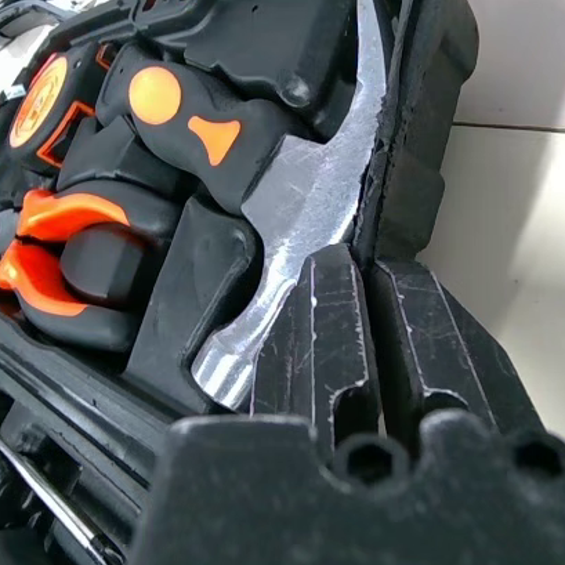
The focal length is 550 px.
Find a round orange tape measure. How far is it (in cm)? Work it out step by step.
Pixel: (43, 94)
Edge pixels: (15, 147), (63, 57)
Size in the image = sqrt((63 - 15)^2 + (147 - 57)^2) = 102 px
Real size: about 4.4 cm
Distance from the camera = focal length * real size / size in the image = 550 * 4.4 / 102 = 23.7 cm
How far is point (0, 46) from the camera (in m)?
0.49
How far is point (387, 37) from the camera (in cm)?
12.1
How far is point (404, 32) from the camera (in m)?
0.11
